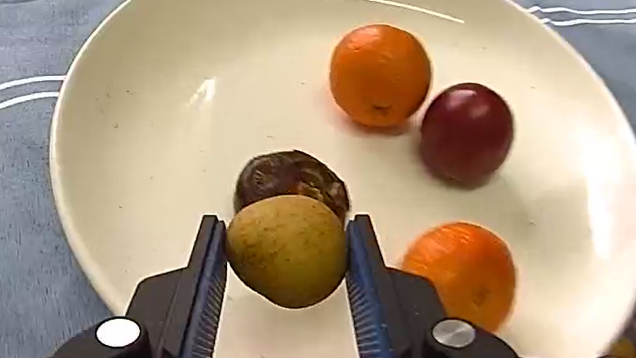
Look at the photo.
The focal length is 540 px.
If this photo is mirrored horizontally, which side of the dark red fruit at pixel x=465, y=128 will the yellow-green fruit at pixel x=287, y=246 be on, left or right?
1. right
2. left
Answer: 1. right
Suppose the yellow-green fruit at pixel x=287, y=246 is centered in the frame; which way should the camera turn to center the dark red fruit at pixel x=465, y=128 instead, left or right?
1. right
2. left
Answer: 1. right
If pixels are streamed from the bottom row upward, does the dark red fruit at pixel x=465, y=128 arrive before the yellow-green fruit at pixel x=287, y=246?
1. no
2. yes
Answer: 1. no
